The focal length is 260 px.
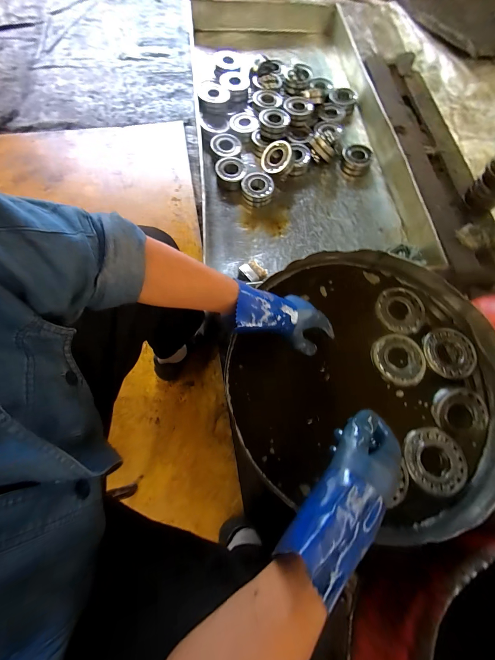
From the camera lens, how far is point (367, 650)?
1.541 feet

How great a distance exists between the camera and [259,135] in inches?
41.70

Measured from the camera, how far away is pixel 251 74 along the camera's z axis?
113.0 centimetres

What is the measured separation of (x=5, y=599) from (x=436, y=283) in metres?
0.812

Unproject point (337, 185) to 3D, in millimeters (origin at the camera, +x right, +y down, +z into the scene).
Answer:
(355, -572, 1027)

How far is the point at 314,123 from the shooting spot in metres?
1.098

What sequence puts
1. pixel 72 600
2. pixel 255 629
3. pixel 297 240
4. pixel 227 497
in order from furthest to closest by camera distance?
pixel 297 240 > pixel 227 497 > pixel 72 600 > pixel 255 629

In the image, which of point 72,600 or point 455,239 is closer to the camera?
point 72,600

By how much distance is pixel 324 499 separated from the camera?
0.866 ft

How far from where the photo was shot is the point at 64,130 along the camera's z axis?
124.4 cm

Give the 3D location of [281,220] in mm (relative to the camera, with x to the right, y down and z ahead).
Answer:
(126, -409, 971)

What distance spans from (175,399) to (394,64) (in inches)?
77.44

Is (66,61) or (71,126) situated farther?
(66,61)

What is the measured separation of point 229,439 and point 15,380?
2.248 feet

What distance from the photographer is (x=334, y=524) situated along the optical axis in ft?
0.785

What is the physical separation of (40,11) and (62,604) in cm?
282.6

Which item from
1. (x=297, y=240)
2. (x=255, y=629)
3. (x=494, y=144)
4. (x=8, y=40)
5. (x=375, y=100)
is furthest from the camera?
(x=8, y=40)

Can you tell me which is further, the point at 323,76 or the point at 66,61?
the point at 66,61

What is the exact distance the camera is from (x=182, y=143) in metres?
1.291

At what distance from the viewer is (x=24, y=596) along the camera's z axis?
21.3cm

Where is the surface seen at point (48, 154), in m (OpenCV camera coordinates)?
(-0.941, -0.828, 1.224)

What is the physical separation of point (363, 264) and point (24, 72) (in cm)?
213.8

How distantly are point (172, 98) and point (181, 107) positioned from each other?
132mm
